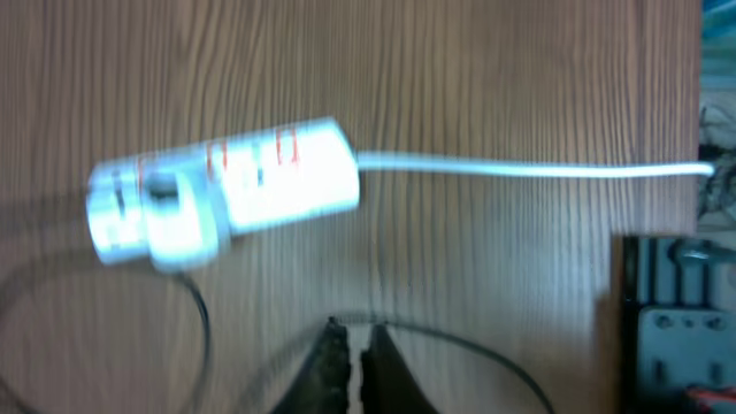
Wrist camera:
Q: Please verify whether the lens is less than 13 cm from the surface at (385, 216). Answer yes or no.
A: no
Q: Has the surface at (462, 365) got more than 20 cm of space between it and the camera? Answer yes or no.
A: yes
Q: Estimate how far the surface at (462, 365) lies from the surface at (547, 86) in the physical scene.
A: Roughly 24.6 cm.
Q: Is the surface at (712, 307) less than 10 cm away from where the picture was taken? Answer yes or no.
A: no
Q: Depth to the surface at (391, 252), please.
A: Close to 31.3 cm.
